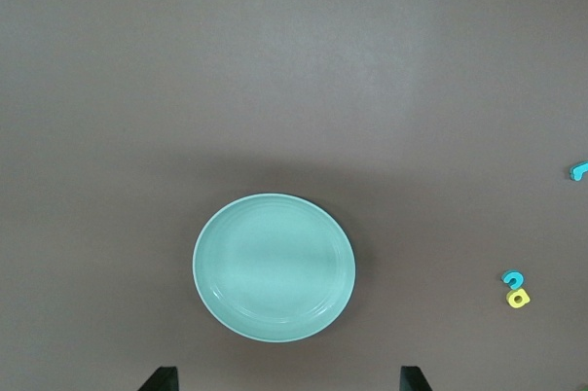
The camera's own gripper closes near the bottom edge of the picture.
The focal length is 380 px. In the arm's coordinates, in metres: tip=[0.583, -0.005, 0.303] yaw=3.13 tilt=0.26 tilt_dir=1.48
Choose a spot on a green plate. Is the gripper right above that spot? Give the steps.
Green plate: at (274, 259)
Where the gripper would land: (310, 202)
Gap right in the image ≈ -0.048 m
Gap up in the image ≈ -0.079 m
Image right, in the arm's axes = (cos(yaw), sin(yaw)) = (cos(3.13), sin(3.13)) = (-1.000, 0.012)
Image up, in the arm's axes = (-sin(yaw), cos(yaw)) = (-0.012, -1.000)
Move = gap right × image right + gap up × image up = -0.048 × (-1.000, 0.012) + (-0.079) × (-0.012, -1.000) = (0.049, 0.078) m
Goal = tip + move = (0.583, -0.005) + (0.049, 0.078) = (0.632, 0.073) m
Distance to move = √(0.049² + 0.078²) = 0.092 m
Lined up (within 0.02 m)? 0.092 ≥ 0.02, so no
